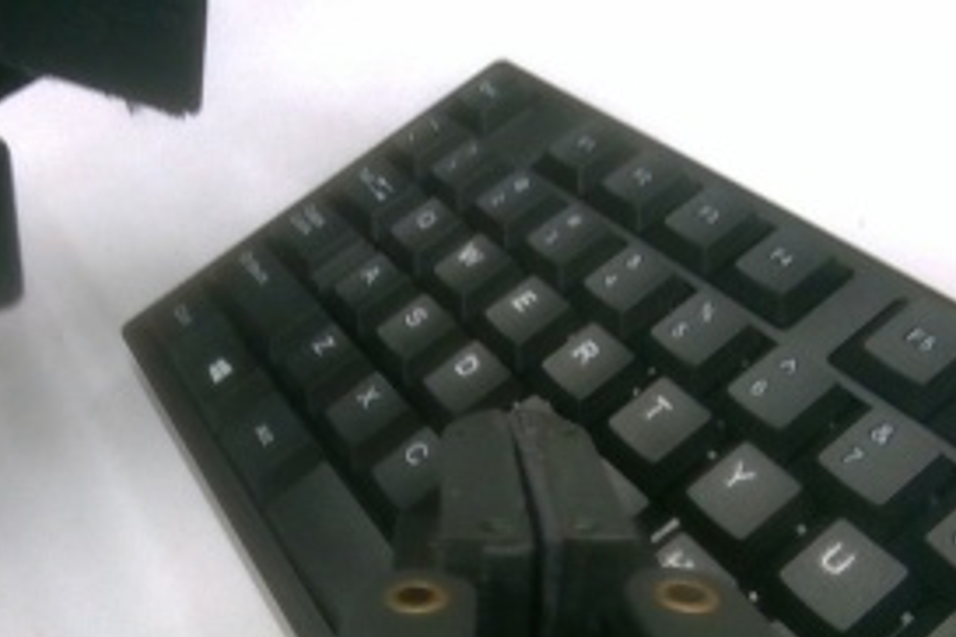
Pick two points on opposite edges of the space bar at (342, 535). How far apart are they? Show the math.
Real size ≈ 1.6 cm
Endpoints: (296, 566), (369, 518)
Apparent size = √((369 − 296)² + (566 − 518)²) = 87 px
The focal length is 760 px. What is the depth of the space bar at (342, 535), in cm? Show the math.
Depth = focal length × real size / apparent size = 760 × 1.6 / 87 = 14.0 cm
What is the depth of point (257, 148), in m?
0.250
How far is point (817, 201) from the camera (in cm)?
18.1
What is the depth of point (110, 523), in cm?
17.9
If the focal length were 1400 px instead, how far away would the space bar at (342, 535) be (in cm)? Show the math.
Depth = focal length × real size / apparent size = 1400 × 1.6 / 87 = 25.7 cm
